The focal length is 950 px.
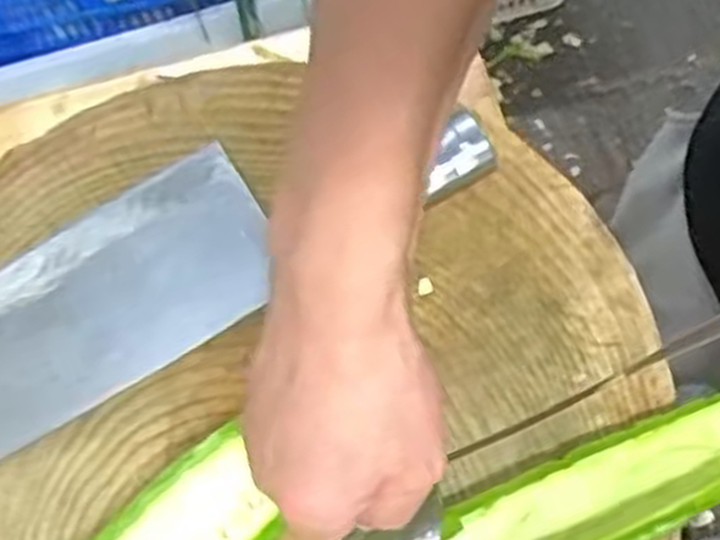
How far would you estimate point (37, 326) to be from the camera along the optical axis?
0.491 meters

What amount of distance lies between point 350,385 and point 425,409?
3.1 centimetres

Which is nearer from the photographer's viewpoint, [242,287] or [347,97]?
[347,97]

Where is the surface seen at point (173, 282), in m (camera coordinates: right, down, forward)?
(-0.094, 0.007, 0.492)

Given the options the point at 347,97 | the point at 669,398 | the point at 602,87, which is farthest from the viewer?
the point at 602,87

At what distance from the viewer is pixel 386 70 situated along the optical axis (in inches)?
11.81

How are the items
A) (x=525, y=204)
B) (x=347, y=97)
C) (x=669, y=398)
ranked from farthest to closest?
(x=525, y=204), (x=669, y=398), (x=347, y=97)

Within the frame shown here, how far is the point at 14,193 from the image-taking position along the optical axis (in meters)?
0.527

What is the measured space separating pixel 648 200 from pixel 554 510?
32.3 centimetres

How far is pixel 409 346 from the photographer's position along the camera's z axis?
337 millimetres

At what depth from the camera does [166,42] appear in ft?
4.667

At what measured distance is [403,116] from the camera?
304mm

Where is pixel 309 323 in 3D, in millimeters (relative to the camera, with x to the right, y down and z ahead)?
(-18, 19, 337)

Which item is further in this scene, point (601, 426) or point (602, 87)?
point (602, 87)

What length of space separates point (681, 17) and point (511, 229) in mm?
1321

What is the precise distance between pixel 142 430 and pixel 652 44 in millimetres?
1398

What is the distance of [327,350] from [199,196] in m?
0.192

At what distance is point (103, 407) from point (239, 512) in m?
0.094

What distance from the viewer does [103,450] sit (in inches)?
18.75

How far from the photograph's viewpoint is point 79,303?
49.1 centimetres

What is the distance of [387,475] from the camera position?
0.353 meters

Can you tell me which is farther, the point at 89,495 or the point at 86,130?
the point at 86,130

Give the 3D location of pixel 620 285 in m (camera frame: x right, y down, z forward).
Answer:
(0.131, 0.008, 0.473)
